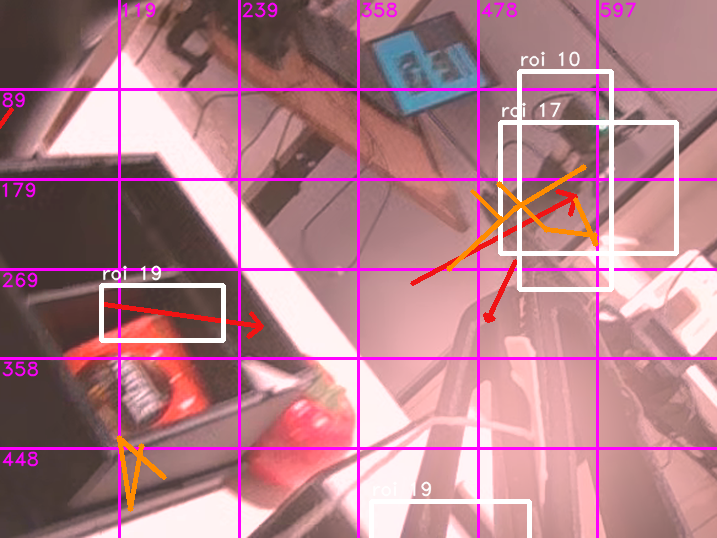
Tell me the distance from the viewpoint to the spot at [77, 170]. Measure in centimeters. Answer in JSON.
{"value_cm": 44.5}
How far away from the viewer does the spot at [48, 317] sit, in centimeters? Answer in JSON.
{"value_cm": 39.1}
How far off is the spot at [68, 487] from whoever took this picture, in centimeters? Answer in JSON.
{"value_cm": 35.3}
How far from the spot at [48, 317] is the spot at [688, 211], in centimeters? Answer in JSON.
{"value_cm": 191.9}
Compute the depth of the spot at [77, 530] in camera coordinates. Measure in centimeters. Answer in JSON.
{"value_cm": 36.6}
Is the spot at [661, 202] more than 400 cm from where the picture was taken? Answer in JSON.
{"value": false}
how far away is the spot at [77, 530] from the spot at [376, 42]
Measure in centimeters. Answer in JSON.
{"value_cm": 154.6}
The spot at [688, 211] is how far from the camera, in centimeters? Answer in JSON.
{"value_cm": 201.3}
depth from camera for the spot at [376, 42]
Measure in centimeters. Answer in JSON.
{"value_cm": 177.8}
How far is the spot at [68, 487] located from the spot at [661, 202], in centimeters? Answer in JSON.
{"value_cm": 163.2}
